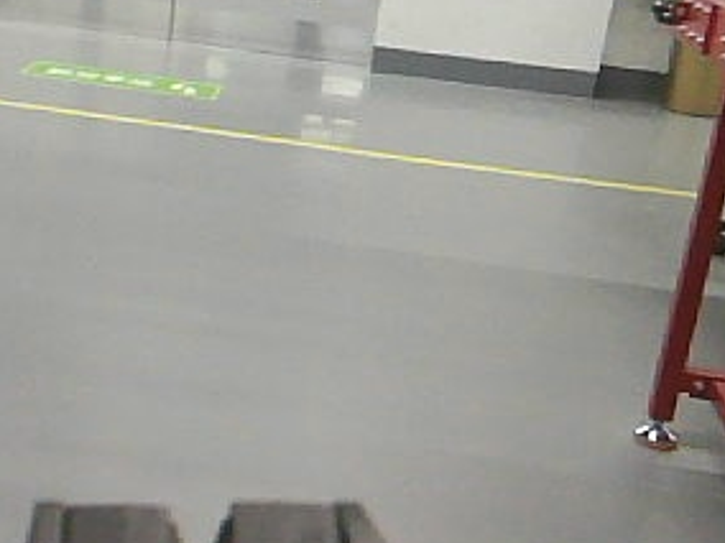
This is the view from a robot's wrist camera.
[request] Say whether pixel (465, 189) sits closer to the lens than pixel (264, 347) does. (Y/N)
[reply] N
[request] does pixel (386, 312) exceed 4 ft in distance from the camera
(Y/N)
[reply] Y
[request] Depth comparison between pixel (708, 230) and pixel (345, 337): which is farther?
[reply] Pixel (345, 337) is further away.
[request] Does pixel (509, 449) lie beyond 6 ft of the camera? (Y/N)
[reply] Y
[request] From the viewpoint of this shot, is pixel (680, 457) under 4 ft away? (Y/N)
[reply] N
